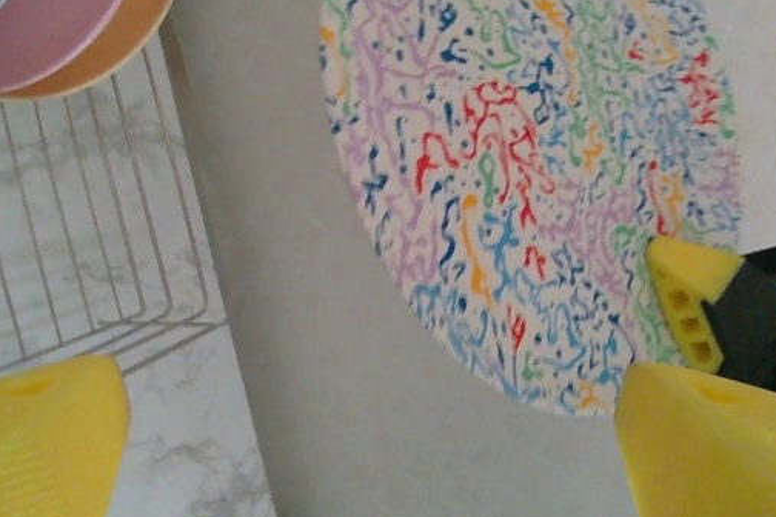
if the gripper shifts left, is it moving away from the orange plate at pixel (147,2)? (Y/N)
N

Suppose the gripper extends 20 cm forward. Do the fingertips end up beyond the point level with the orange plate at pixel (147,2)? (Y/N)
N

